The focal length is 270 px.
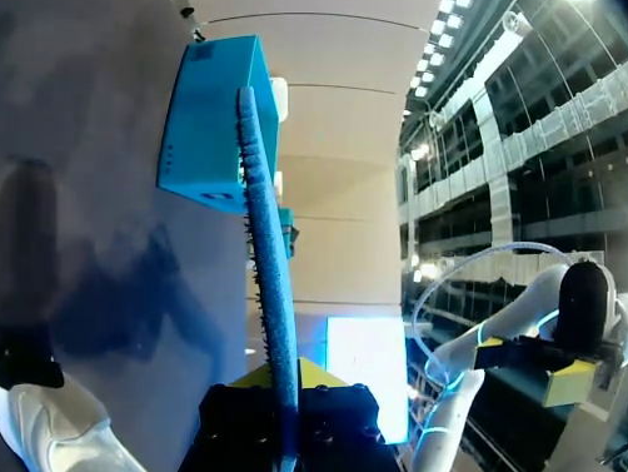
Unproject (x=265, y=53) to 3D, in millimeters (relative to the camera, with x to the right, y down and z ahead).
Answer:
(-352, -1507, 1766)

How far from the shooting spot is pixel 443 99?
214.00 inches

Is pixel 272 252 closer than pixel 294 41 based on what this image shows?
Yes

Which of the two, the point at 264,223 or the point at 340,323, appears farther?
the point at 340,323

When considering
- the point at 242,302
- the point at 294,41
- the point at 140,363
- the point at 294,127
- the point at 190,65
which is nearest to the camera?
the point at 140,363

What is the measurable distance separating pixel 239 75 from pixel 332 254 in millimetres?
2184

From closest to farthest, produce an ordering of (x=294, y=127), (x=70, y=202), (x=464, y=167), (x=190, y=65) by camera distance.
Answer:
(x=70, y=202)
(x=190, y=65)
(x=294, y=127)
(x=464, y=167)

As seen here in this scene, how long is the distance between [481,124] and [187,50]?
566.3 cm

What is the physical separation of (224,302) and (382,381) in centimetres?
153.7

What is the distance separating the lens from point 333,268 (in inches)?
96.68

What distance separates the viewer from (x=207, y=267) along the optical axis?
604mm

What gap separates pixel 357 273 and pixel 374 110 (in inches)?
62.26

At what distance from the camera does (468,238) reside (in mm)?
5027

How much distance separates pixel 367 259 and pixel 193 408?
7.101 feet

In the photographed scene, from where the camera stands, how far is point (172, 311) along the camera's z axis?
42.0 centimetres

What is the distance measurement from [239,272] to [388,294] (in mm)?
1814

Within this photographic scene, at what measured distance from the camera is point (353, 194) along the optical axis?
8.687 ft

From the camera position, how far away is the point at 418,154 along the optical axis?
22.148ft

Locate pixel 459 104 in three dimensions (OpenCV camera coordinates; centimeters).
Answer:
(334.7, -302.7, 482.4)

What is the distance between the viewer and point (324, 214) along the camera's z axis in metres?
2.587

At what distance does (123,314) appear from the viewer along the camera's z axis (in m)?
0.277

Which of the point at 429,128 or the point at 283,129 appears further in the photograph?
the point at 429,128

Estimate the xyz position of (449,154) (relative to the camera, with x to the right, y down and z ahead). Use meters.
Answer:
(3.315, -2.017, 5.637)
